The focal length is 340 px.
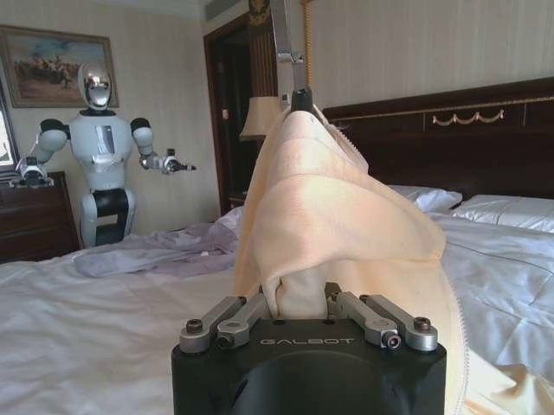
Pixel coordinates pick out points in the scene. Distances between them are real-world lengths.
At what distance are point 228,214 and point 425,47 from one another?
143.8 centimetres

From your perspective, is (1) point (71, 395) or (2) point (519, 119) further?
(2) point (519, 119)

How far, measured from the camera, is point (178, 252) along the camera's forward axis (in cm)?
123.5

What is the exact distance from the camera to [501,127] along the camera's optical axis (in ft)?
5.36

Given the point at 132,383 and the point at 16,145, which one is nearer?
the point at 132,383

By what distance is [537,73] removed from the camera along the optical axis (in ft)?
5.02

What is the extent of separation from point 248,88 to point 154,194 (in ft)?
4.99

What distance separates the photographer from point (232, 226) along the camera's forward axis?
1.78 metres

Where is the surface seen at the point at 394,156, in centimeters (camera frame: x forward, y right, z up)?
(210.7, 71.4, 34.8)

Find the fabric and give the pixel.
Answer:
[299, 298]

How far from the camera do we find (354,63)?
7.401ft

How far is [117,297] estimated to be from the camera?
95.9 centimetres

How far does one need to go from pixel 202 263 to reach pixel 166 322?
1.101ft

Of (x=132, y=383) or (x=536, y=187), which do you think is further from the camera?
(x=536, y=187)

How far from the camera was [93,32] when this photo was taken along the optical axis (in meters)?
2.97

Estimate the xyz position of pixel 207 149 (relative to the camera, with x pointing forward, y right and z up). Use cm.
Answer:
(382.5, -80.5, 70.9)

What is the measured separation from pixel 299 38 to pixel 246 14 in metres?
0.74

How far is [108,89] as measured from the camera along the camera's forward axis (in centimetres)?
165.6
